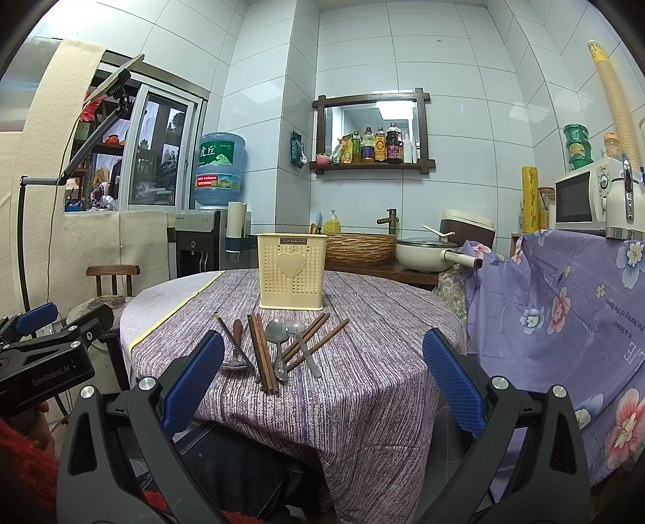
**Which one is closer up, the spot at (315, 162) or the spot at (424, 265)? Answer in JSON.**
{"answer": "spot at (424, 265)"}

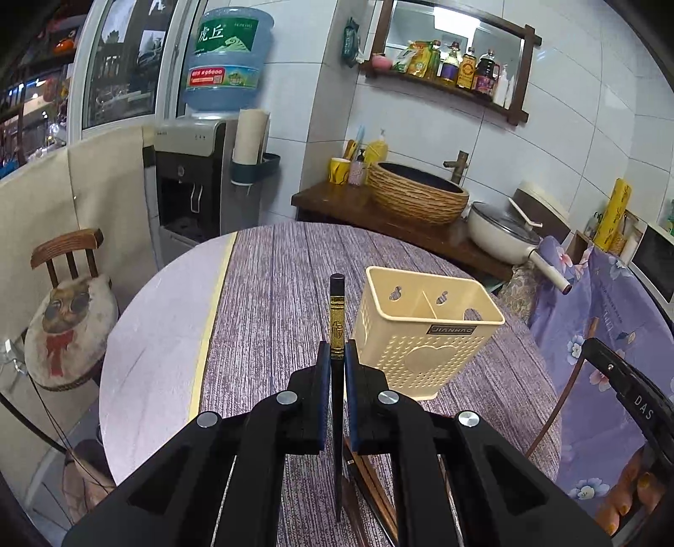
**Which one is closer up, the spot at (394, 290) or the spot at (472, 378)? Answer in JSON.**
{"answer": "spot at (394, 290)"}

